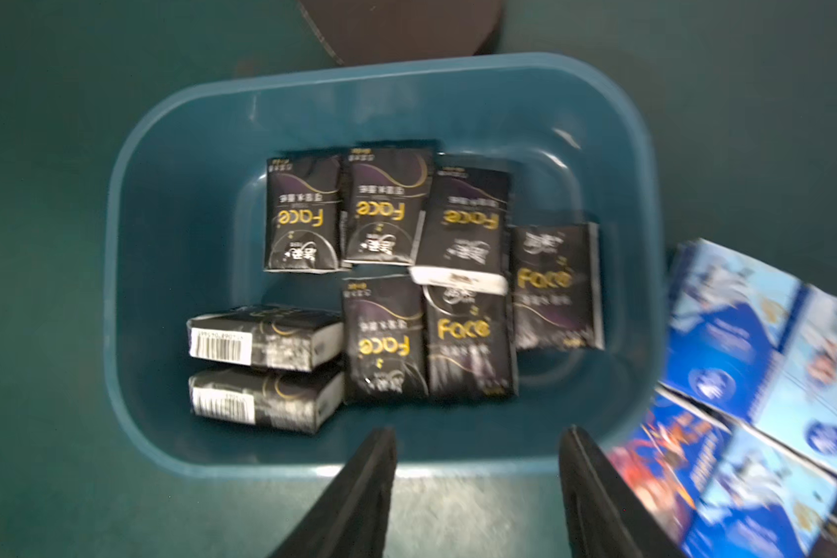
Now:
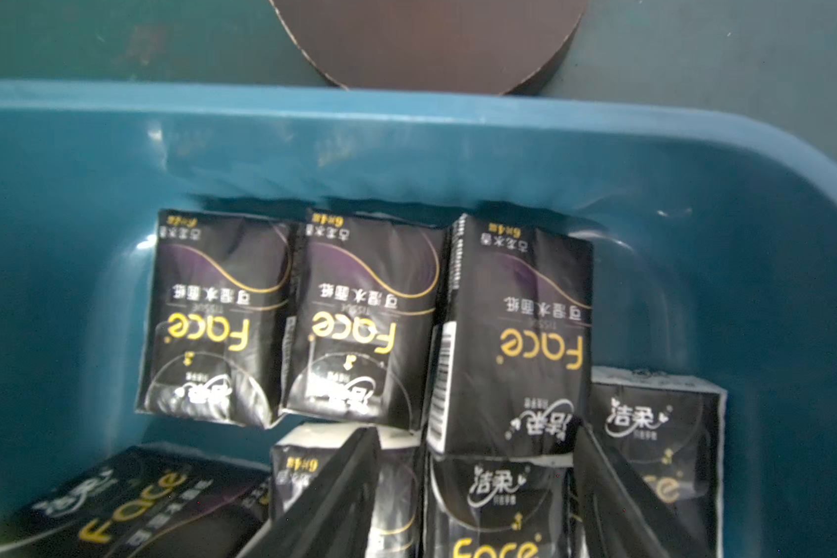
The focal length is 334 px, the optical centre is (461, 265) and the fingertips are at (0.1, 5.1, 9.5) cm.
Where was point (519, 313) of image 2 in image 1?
[457, 204]
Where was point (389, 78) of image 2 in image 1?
[386, 62]
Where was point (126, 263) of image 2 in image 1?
[250, 189]
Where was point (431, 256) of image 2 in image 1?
[421, 164]
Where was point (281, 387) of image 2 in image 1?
[341, 249]
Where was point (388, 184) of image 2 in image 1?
[391, 128]
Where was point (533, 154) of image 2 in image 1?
[461, 90]
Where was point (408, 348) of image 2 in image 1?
[411, 216]
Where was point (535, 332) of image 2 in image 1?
[467, 212]
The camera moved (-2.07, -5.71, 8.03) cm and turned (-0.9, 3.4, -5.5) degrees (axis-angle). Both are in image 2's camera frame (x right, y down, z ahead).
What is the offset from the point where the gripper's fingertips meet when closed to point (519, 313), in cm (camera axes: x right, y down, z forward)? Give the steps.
In image 1: (457, 204)
Lens distortion: small, but non-square pixels can throw off triangulation
Estimated depth ≈ 10.1 cm
Right of the camera = (x − centre x) × depth ÷ focal length = (519 − 461) × 10.1 ÷ 334 = 1.8 cm
Down from the camera = (y − centre y) × depth ÷ focal length = (313 − 265) × 10.1 ÷ 334 = 1.5 cm
Offset = (right, down, depth) − fingertips = (1.8, 1.5, 10.1) − (0.1, 5.1, 9.5) = (1.7, -3.6, 0.6) cm
Between the fingers? no
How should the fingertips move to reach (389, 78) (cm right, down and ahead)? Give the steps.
In image 1: (386, 62)
Lens distortion: small, but non-square pixels can throw off triangulation
Estimated depth ≈ 12.1 cm
Right of the camera ≈ -2.6 cm
Down from the camera ≈ -6.3 cm
Offset = (right, down, depth) − fingertips = (-2.6, -6.3, 12.1) − (0.1, 5.1, 9.5) = (-2.7, -11.4, 2.6) cm
Between the fingers? no
